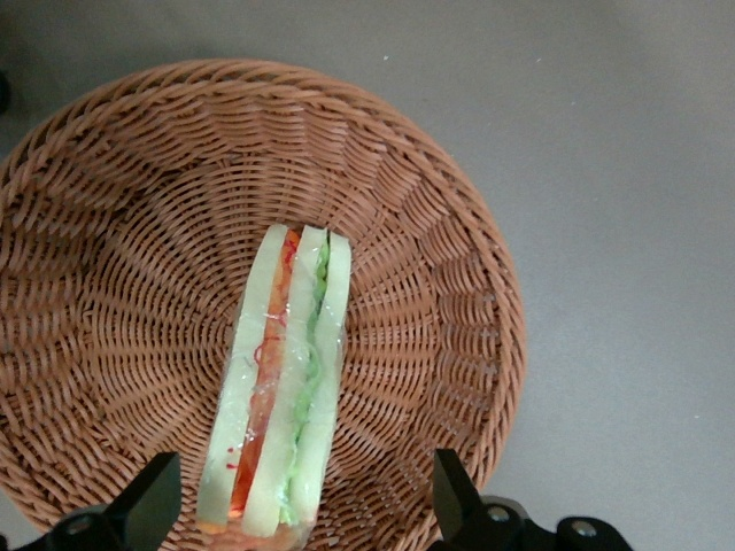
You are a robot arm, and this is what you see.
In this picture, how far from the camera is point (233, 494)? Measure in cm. Around 16.1 centimeters.
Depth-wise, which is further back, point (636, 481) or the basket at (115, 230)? It's point (636, 481).
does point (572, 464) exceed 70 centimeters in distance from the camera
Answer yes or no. No.
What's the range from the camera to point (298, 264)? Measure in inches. Somewhere near 8.9 inches.
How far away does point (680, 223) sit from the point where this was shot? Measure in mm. It's 281 millimeters away.
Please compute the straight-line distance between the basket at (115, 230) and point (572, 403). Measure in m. Estimated: 0.306 meters.
